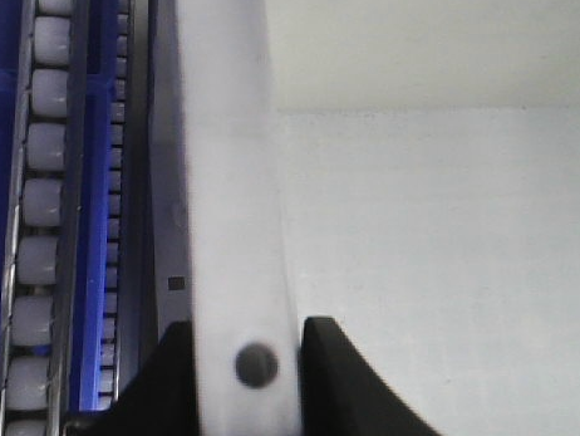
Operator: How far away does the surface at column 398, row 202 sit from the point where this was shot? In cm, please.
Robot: 33.0 cm
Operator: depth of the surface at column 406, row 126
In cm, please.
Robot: 34.4 cm
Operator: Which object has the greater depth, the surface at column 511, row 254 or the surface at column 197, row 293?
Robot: the surface at column 511, row 254
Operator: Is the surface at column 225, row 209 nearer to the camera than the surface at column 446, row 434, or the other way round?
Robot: the surface at column 225, row 209
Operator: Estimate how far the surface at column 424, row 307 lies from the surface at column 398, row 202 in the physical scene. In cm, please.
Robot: 5.5 cm
